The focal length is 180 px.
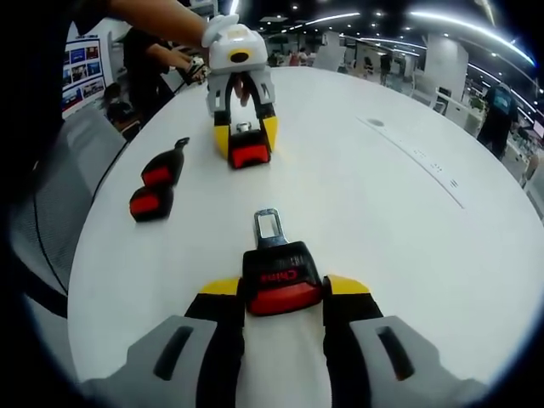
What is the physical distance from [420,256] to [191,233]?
0.23 m

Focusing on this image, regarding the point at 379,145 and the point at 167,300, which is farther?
the point at 379,145

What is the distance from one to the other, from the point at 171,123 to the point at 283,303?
0.57 metres

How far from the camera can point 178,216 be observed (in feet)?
0.61

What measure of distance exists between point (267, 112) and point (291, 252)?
20.2 centimetres

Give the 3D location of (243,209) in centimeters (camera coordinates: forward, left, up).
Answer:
(18.6, 3.5, -0.9)

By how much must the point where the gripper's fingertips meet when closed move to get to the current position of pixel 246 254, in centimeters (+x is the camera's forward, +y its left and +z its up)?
(0.0, 2.6, 2.3)

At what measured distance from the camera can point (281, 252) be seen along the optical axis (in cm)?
12.3

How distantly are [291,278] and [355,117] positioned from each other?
1.262 feet

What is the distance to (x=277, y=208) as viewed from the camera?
0.601 feet

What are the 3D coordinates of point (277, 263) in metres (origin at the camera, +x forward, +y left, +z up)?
(0.115, 0.000, -0.042)

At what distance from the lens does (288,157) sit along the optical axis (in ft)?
0.81

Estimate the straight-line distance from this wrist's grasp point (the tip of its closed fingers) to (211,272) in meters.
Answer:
0.06

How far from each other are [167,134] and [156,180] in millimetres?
267

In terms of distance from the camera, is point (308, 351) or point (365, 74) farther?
point (365, 74)

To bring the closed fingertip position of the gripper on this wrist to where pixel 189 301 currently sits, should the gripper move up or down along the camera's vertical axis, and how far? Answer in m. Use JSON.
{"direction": "down", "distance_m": 0.021}

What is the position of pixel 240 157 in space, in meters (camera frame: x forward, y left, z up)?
(0.217, 0.047, 0.054)

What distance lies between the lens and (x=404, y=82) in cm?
278.0

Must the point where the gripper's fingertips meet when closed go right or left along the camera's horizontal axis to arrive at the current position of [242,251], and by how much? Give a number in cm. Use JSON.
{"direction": "left", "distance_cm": 3.5}

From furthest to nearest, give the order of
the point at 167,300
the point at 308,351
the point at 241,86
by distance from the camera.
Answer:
the point at 241,86 > the point at 167,300 > the point at 308,351

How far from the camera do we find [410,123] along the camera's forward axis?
350 millimetres

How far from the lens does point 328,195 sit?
19.0 centimetres

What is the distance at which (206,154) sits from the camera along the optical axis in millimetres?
276

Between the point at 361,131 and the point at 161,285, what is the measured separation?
386mm

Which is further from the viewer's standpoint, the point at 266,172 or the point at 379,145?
the point at 379,145

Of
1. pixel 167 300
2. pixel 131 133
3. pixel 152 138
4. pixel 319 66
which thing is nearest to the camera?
pixel 167 300

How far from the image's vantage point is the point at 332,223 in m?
0.17
